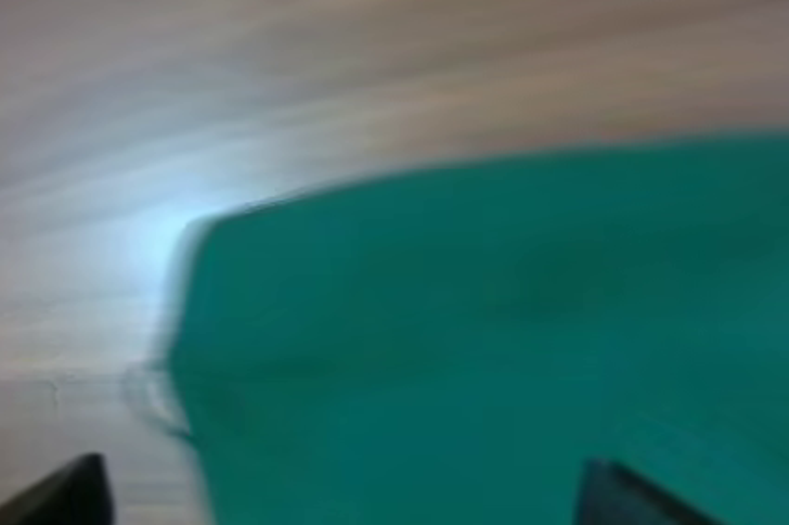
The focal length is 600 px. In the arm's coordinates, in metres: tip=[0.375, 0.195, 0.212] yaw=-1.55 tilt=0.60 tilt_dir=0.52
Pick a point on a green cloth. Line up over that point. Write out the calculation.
Green cloth: pixel (663, 305)
Spot straight below the gripper: (497, 368)
Gap right in the picture ≈ 0.079 m
Gap up in the picture ≈ 0.031 m
Picture right, in the arm's axes = (cos(yaw), sin(yaw)) = (cos(-1.55), sin(-1.55)) = (0.021, -1.000)
Picture up, in the arm's axes = (-sin(yaw), cos(yaw)) = (1.000, 0.021)
Move = gap right · picture right + gap up · picture up = 0.079 · (0.021, -1.000) + 0.031 · (1.000, 0.021) = (0.033, -0.078) m
New position = tip + move = (0.375, 0.195) + (0.033, -0.078) = (0.408, 0.117) m
Length of the move = √(0.033² + (-0.078)²) = 0.085 m
Lined up before moving (within 0.02 m)? 0.085 ≥ 0.02, so no
